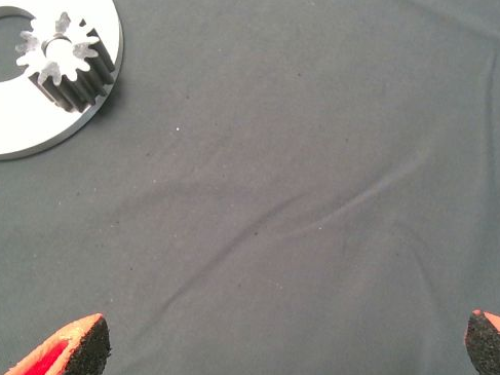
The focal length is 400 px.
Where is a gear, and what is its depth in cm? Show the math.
Pixel: (69, 64)
Endpoints: (38, 88), (95, 31)
Size in the image = √((95 - 38)² + (88 - 31)²) = 81 px
Real size ≈ 4.0 cm
Depth = focal length × real size / size in the image = 400 × 4.0 / 81 = 19.8 cm
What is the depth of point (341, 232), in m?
0.21
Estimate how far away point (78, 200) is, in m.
0.21
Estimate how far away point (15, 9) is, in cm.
22.8
